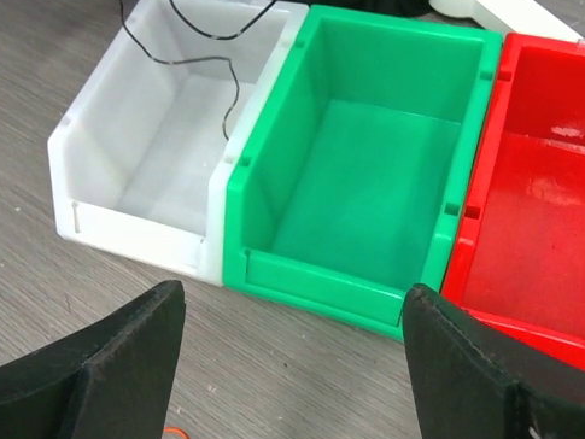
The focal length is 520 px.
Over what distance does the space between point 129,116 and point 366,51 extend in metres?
0.168

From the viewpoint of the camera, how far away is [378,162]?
36.5cm

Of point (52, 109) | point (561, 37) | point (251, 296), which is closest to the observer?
point (251, 296)

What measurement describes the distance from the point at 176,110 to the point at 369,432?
0.275 meters

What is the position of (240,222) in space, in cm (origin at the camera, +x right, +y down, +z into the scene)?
(-2.8, 0.2, 28.8)

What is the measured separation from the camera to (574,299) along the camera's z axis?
302 mm

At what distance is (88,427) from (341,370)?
23.7 cm

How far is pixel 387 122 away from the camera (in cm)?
37.9

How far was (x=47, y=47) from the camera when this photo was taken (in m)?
0.479

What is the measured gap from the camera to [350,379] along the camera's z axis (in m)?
0.303

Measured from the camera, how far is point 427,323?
4.75 inches

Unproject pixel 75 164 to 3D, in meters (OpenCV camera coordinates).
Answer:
(-0.136, -0.034, 0.329)

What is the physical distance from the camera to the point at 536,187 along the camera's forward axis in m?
0.339

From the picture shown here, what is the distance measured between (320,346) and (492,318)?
0.340 ft

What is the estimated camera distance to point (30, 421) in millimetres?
66

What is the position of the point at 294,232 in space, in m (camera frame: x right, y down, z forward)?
(0.002, 0.009, 0.349)

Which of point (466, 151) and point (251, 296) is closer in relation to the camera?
point (466, 151)

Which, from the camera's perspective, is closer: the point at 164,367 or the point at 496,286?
the point at 164,367

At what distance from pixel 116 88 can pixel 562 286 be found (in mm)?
308

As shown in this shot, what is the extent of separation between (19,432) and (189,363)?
0.267 meters

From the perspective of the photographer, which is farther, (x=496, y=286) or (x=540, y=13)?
(x=540, y=13)

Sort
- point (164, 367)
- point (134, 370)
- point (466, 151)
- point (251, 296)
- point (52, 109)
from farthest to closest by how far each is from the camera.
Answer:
point (52, 109)
point (251, 296)
point (466, 151)
point (164, 367)
point (134, 370)

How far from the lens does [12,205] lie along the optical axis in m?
0.400
